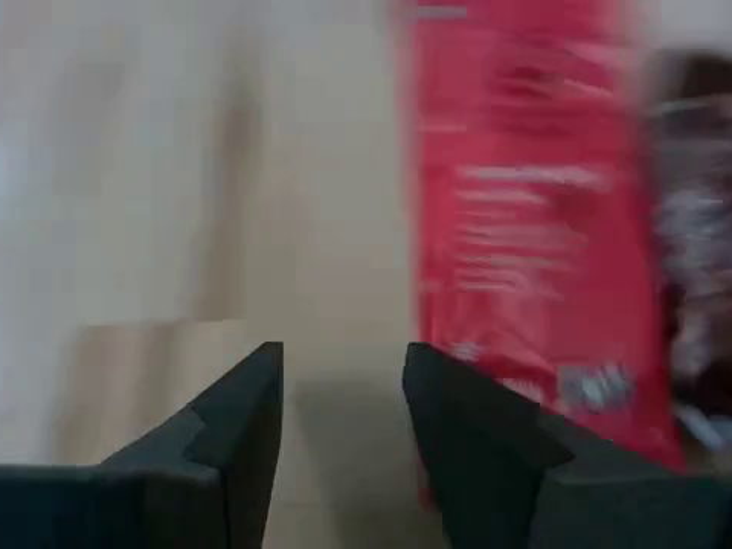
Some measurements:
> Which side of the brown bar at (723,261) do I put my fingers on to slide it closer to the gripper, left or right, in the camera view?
right
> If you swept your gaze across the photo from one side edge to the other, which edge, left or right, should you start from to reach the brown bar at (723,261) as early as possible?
right
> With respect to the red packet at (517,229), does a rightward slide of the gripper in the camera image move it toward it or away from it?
toward it
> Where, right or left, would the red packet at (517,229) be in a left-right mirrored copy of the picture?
left
